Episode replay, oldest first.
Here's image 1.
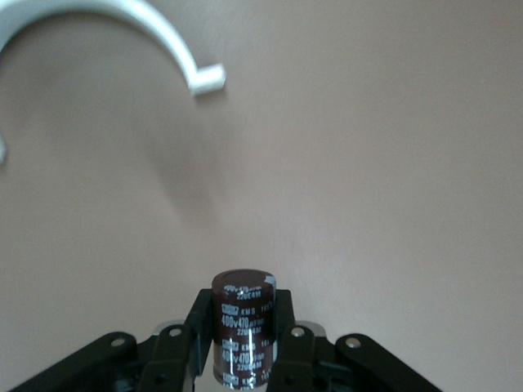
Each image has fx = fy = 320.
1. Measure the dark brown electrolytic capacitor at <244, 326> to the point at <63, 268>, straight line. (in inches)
Around 7.8 in
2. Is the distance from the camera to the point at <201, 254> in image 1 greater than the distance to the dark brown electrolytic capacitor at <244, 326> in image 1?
Yes
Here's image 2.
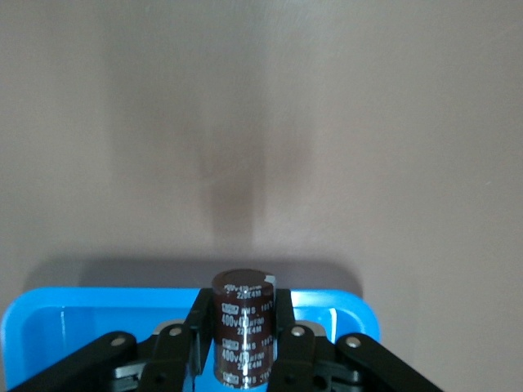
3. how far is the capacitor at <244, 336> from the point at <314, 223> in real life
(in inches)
Around 4.8 in
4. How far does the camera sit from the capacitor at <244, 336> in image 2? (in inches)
Around 5.2 in
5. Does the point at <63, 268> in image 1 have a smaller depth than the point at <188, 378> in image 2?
No
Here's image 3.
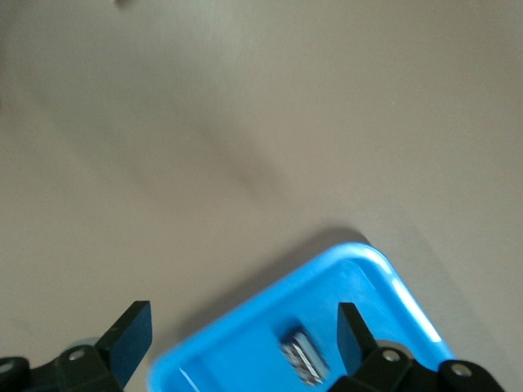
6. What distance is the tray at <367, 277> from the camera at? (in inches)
Around 12.0 in
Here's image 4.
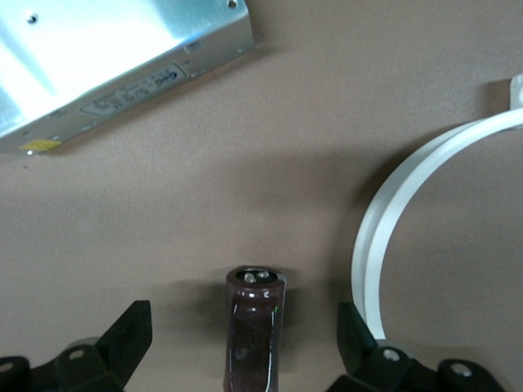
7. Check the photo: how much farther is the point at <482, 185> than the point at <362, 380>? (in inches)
Around 3.1 in
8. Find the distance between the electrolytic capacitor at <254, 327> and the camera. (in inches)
Around 6.0 in
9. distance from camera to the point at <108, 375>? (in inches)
Around 3.4 in
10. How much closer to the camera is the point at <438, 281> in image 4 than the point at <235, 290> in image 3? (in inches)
5.8 in
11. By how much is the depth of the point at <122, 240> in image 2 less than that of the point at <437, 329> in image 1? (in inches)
2.6 in
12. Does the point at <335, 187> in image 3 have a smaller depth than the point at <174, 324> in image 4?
No
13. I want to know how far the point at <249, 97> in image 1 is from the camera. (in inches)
Around 9.8 in
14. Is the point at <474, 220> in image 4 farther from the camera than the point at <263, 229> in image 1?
No
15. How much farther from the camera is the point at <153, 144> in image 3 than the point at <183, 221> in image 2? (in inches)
2.8 in
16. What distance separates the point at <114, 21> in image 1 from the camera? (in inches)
Around 9.0 in
